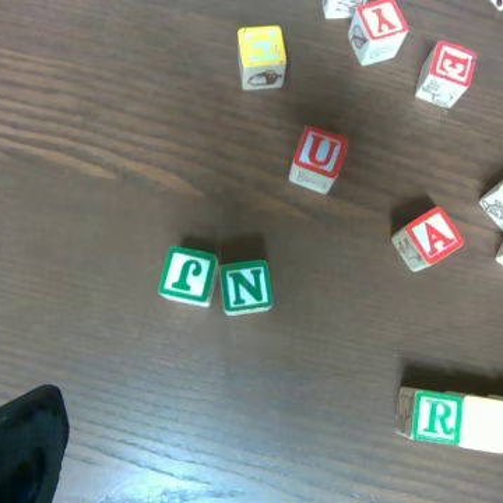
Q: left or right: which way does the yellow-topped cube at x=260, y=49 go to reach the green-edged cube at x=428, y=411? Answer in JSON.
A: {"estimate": "right"}
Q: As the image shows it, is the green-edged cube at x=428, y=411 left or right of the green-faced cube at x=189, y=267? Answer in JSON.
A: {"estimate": "right"}
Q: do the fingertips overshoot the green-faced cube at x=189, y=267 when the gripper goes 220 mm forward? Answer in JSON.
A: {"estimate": true}
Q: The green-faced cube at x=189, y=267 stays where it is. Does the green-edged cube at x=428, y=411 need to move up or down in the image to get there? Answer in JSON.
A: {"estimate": "up"}
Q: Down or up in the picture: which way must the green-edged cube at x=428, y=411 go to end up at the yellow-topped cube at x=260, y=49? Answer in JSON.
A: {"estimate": "up"}
